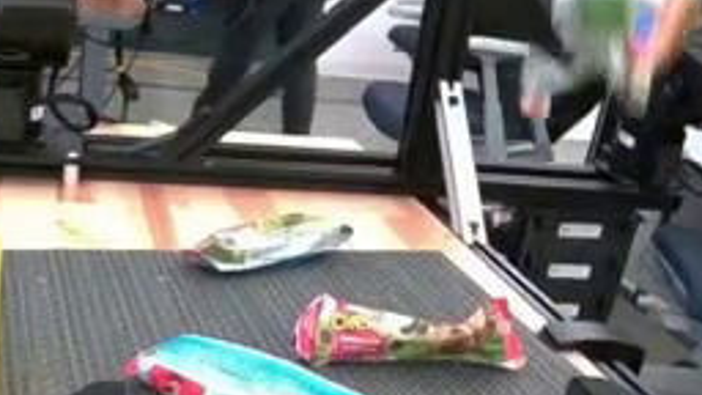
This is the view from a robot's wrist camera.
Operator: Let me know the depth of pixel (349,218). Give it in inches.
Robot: Estimated at 29.2 in.
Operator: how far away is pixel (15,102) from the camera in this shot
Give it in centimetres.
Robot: Looks like 70.6 cm.
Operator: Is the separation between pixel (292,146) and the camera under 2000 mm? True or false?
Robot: true
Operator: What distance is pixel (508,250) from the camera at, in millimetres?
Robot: About 870 mm from the camera.
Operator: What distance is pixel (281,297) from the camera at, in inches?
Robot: It's roughly 22.4 in from the lens.
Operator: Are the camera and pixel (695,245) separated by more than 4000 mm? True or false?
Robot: false
